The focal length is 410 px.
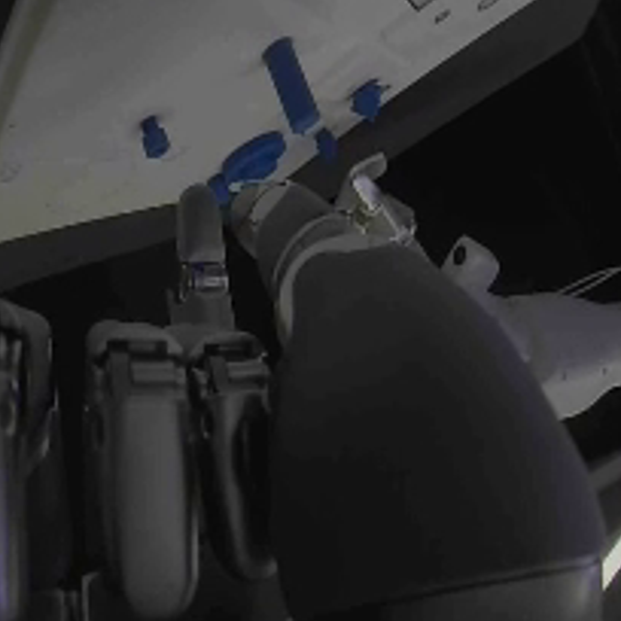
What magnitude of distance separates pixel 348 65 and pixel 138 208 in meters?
0.215

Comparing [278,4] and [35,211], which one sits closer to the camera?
[278,4]

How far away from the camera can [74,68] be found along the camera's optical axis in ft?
0.430

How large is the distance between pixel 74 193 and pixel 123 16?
0.165m

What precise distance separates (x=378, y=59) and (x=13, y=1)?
0.285 meters

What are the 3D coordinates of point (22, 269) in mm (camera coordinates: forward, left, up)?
(330, 272, 29)

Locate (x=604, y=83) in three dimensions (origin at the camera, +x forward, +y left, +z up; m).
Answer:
(1.332, -1.212, 0.721)

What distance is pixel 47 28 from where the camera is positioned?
106 mm

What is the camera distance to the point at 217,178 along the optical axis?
1.278 feet

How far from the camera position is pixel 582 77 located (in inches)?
53.14

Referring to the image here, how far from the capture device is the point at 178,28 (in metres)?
0.148

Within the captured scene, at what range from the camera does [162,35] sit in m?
0.146

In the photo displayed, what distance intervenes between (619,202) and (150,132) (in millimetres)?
1800

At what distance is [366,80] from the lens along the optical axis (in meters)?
0.356

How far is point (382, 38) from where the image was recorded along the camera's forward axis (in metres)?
0.284

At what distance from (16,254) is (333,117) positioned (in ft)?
1.047

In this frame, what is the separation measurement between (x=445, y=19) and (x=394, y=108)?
19.8 cm

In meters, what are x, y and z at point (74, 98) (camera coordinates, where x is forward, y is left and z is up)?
(0.147, 0.100, 0.071)

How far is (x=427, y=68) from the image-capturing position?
40.0 centimetres
